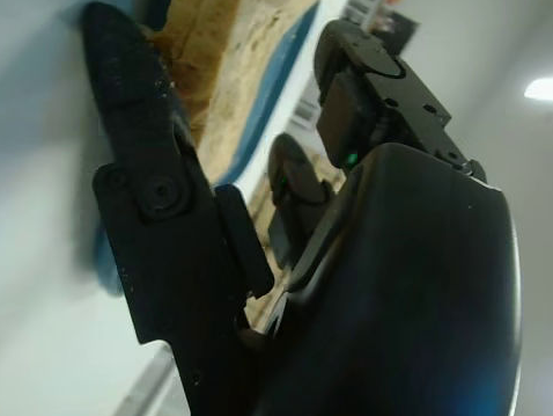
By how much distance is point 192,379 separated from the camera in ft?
0.217

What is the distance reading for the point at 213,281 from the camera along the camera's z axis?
0.233ft

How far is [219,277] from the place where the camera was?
0.071 m

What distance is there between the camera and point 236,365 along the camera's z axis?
0.067 meters

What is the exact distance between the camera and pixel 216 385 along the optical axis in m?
0.066

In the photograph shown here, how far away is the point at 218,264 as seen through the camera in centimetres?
7.2

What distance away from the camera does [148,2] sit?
104 mm

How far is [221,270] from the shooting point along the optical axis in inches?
2.82

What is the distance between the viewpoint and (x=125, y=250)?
0.071 m
